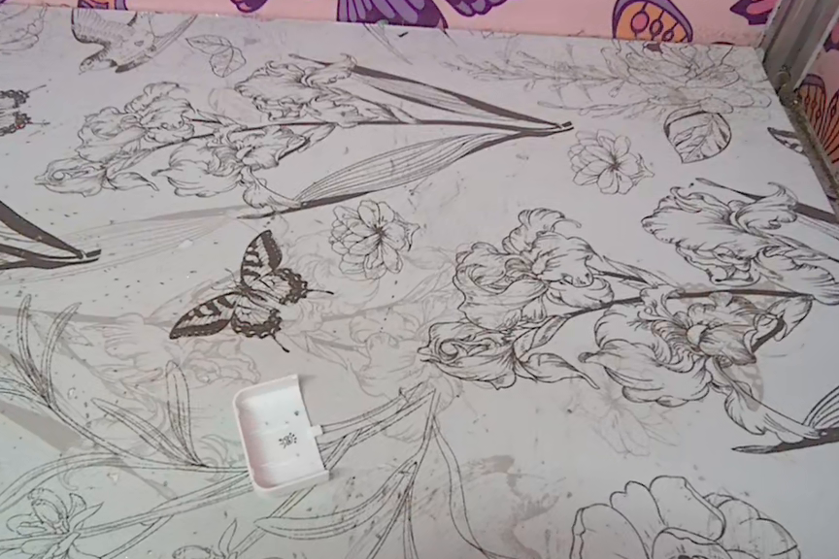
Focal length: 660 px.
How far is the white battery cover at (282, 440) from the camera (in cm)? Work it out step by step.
Physical size ≈ 5.3 cm
Endpoints: (267, 381), (295, 487)
Apparent size = sqrt((295 - 267)^2 + (487 - 381)^2) = 110 px
Depth = focal length * physical size / apparent size = 660 * 5.3 / 110 = 31.8 cm
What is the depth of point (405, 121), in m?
0.48
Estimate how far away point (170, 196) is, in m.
0.43
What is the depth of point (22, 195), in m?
0.43
